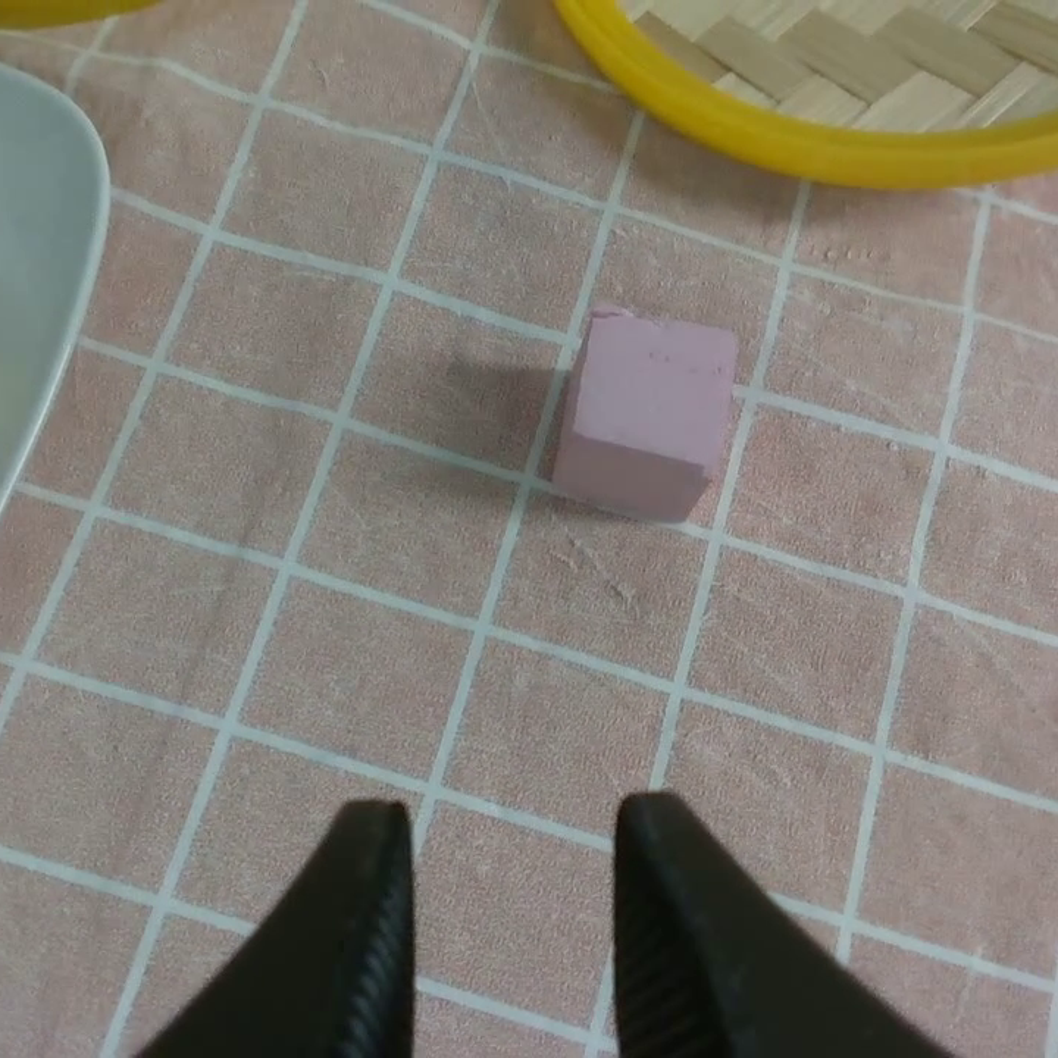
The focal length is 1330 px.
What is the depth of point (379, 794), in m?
0.297
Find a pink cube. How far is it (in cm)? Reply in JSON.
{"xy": [651, 376], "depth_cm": 29.8}
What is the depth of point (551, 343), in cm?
33.8
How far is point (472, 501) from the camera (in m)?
0.322
